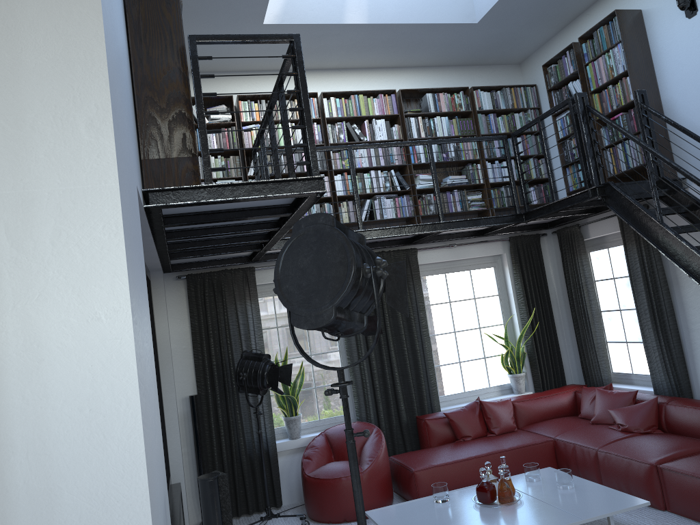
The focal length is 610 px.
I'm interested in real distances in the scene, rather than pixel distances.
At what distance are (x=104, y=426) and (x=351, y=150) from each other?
14.8 feet

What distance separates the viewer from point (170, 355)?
225 inches

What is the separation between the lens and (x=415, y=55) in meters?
6.84

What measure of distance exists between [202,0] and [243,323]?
3.02 metres

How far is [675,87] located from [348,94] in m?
3.18

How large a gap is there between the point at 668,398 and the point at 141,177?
4900 millimetres

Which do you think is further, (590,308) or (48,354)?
(590,308)

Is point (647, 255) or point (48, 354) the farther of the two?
point (647, 255)

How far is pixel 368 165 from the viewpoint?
653cm

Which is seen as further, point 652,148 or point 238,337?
point 238,337

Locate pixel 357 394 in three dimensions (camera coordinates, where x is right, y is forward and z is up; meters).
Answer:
(0.08, 6.28, -1.62)

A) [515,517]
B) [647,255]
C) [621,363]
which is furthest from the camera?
[621,363]

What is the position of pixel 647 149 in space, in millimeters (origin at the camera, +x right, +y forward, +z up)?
(2251, 4590, 673)

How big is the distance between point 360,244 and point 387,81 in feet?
17.5

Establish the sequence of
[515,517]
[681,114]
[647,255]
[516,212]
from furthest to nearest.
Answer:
[516,212], [647,255], [681,114], [515,517]

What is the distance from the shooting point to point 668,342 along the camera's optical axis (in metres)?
5.56

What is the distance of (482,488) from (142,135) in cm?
340

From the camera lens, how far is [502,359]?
6947mm

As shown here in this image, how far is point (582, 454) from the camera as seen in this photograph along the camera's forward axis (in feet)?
17.4

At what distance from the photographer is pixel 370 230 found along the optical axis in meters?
5.70

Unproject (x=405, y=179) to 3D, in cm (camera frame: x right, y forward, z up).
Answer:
(62, 671, 65)

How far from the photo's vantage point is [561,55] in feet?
21.0

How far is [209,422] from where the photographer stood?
583cm
